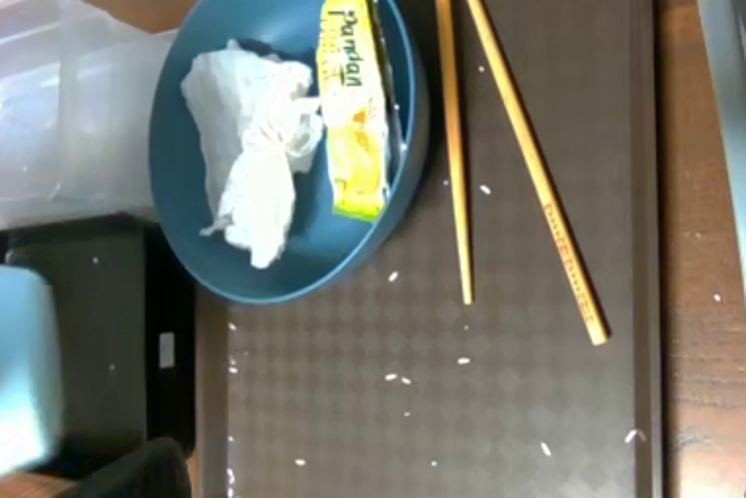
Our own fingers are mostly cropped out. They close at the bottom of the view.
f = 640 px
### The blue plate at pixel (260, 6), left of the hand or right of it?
left

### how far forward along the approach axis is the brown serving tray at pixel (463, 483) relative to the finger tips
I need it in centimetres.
18.4 centimetres

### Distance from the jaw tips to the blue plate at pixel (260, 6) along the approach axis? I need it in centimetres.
34.4 centimetres

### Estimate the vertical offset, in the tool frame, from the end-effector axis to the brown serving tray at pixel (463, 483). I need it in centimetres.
down by 17.7 centimetres

